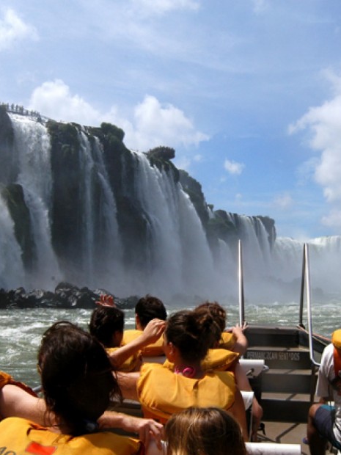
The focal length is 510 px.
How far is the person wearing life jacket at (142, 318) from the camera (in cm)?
311.1
